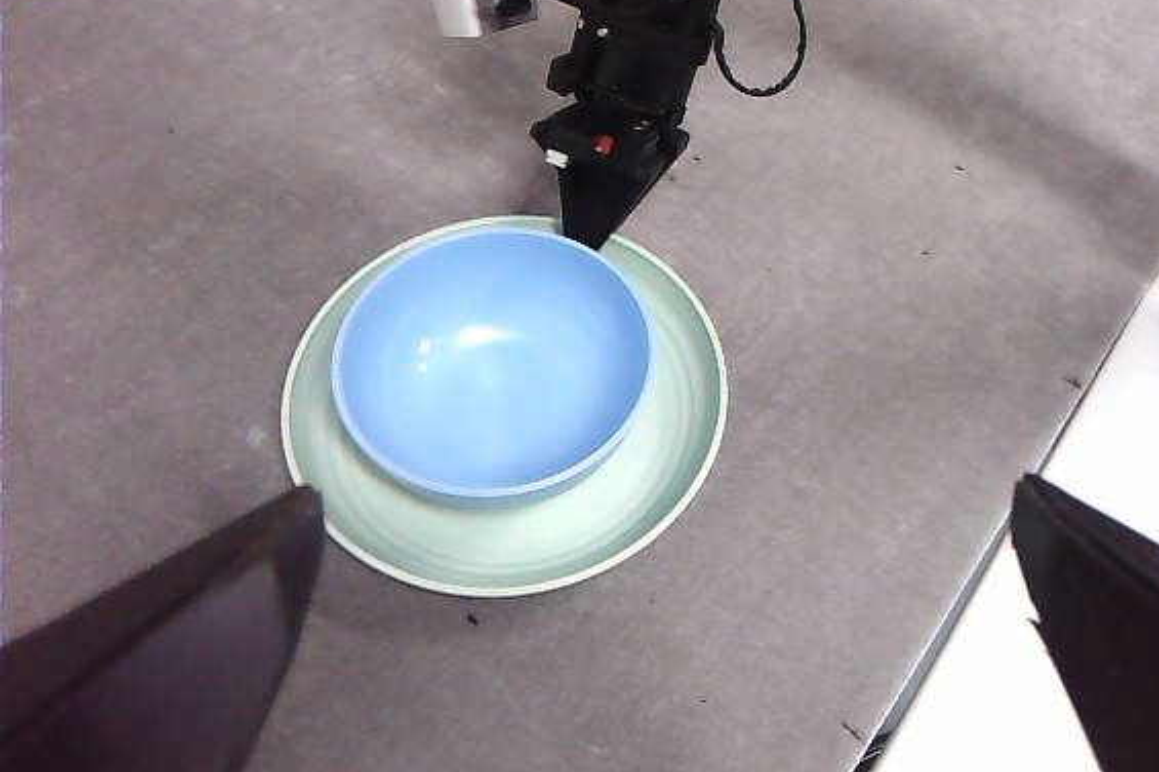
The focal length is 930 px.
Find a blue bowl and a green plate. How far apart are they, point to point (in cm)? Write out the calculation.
Blue bowl: pixel (495, 354), depth ≈ 44.6 cm
Green plate: pixel (526, 547), depth ≈ 38.3 cm
Offset across the image ≈ 7.8 cm
Depth offset = 44.6 - 38.3 = 6.3 cm
Distance = √(offset across the image² + depth offset²) = √(7.8² + 6.3²) = 10.0 cm
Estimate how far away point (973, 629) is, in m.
0.401
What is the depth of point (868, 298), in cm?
51.2
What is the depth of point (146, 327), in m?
0.464
